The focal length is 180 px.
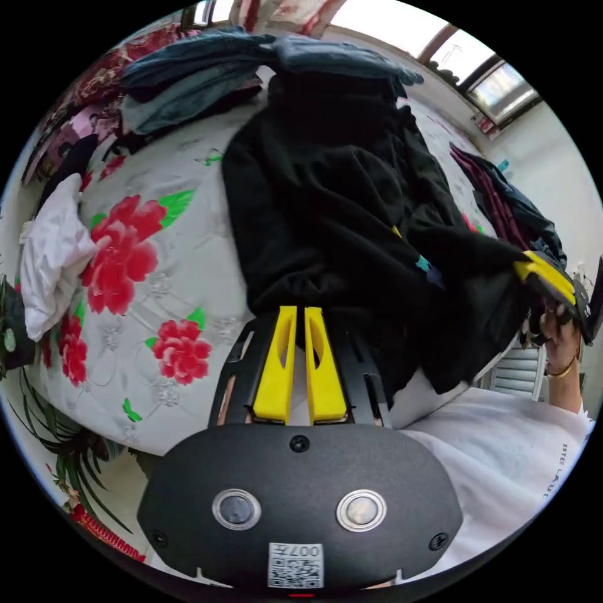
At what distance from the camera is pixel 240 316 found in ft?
0.68

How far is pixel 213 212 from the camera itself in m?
0.21

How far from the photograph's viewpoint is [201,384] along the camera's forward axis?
18.3 cm

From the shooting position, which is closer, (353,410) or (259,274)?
(353,410)

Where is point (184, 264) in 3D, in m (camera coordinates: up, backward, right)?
(0.057, -0.197, -0.155)

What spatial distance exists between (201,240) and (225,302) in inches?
3.68

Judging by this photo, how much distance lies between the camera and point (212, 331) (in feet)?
0.65

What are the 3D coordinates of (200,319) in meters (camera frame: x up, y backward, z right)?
(-0.015, -0.196, -0.126)

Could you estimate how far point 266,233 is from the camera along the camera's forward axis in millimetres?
209

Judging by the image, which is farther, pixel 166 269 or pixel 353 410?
pixel 166 269

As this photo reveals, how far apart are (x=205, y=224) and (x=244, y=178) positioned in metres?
0.09

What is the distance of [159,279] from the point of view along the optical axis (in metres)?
0.19

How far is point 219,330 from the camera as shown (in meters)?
0.20

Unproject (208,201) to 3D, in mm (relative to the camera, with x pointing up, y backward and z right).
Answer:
(155, -210, -139)

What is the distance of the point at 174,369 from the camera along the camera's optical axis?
7.04 inches

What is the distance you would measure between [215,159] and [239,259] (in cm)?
20.5

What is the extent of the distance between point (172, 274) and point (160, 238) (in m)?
0.06

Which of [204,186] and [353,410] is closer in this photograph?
[353,410]

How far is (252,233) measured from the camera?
20.7 cm

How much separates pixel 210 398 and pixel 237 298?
0.13m

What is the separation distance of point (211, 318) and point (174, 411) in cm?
13.5
